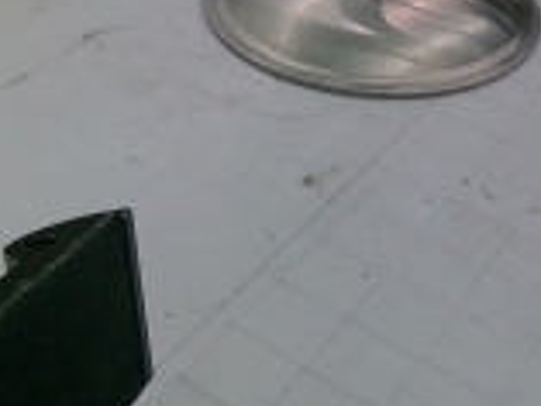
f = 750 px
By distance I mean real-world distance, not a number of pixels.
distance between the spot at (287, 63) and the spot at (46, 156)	0.093 m
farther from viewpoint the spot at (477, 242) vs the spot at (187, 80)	the spot at (187, 80)
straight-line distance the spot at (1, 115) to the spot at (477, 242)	0.165 m
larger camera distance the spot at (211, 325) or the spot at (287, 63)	the spot at (287, 63)
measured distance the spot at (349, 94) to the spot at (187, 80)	0.060 m
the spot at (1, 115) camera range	0.275 m
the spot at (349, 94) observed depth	0.283 m
